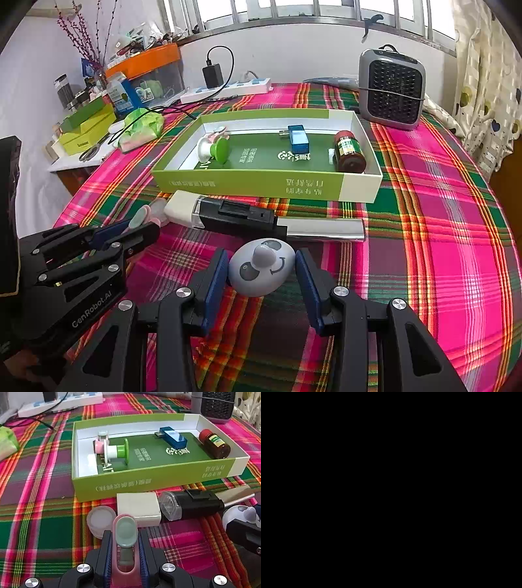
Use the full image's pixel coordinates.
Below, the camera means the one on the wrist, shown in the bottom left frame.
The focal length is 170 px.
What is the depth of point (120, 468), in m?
0.218
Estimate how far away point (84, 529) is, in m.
0.159
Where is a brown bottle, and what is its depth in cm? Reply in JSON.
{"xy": [215, 443], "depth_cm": 22.5}
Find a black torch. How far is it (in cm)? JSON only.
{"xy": [190, 504], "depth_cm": 14.1}
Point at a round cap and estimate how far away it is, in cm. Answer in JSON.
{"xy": [100, 520], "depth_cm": 14.7}
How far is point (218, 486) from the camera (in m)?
0.198
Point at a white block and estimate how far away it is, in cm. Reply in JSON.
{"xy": [139, 508], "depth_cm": 15.2}
